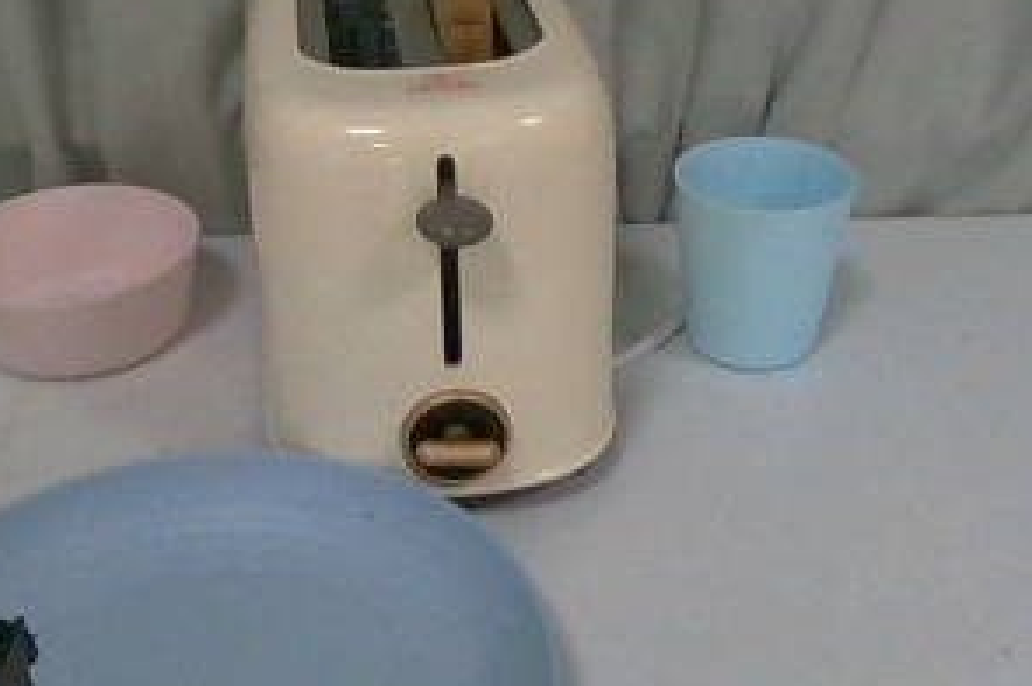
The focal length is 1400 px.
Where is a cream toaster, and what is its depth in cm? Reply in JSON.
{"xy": [435, 201], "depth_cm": 45.0}
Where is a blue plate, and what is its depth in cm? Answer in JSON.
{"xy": [302, 666], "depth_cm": 45.6}
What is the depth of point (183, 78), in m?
0.669
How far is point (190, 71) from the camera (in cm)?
66.7
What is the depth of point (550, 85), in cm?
47.2
